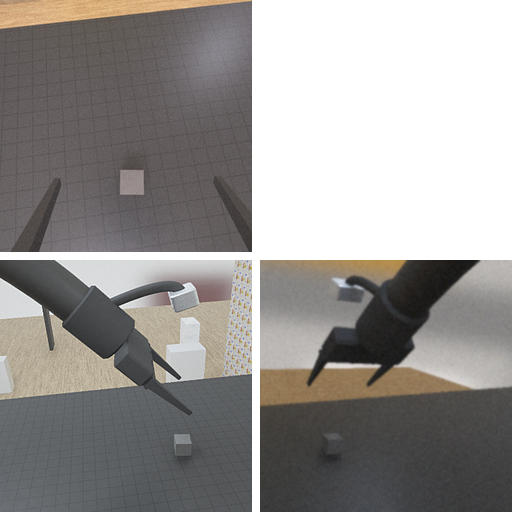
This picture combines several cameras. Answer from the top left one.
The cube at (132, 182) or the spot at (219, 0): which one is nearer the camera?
cube at (132, 182)
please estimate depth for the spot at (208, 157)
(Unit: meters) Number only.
0.250
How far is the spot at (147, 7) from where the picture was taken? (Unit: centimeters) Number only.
152.7
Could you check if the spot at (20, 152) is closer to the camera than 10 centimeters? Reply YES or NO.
NO
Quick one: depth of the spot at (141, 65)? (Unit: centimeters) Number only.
29.0
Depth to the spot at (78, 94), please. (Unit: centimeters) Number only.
27.6
